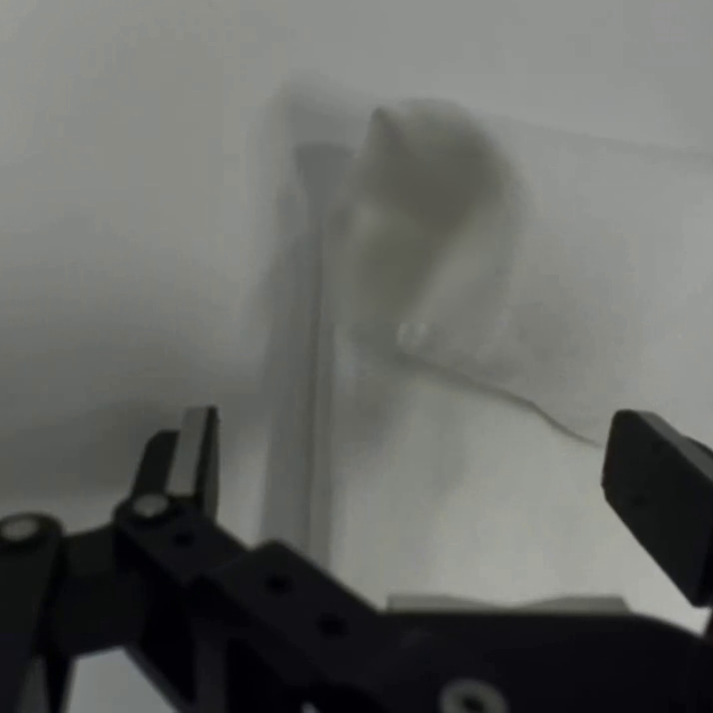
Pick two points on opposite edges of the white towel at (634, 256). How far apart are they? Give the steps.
Physical size ≈ 9.0 cm
Edges: (598, 440), (656, 146)
Size in pixels = √((656 - 598)² + (440 - 146)²) = 300 px
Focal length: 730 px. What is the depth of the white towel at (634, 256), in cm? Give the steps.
Depth = focal length × physical size / size in pixels = 730 × 9.0 / 300 = 21.9 cm
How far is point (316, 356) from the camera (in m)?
0.181
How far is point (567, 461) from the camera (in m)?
0.215
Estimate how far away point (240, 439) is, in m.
0.173
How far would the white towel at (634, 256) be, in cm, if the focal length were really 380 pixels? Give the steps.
Depth = focal length × physical size / size in pixels = 380 × 9.0 / 300 = 11.4 cm
